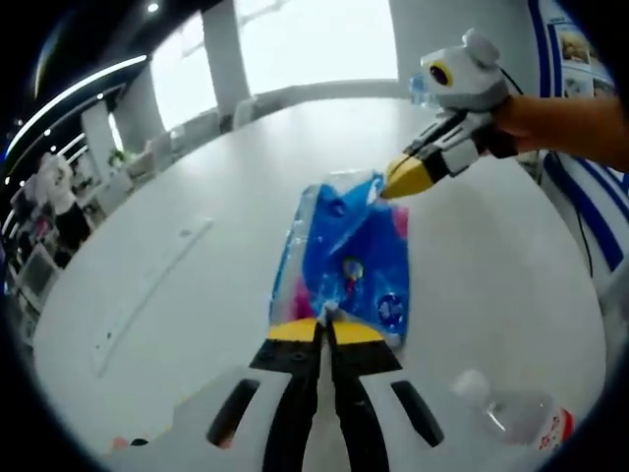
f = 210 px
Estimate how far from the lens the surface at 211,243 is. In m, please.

0.239 m.

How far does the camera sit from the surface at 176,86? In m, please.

2.227 m.

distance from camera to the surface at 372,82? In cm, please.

162.8 cm.

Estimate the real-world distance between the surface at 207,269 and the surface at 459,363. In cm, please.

25.2 cm.

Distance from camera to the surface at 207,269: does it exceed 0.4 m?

No.

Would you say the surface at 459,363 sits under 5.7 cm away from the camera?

No.

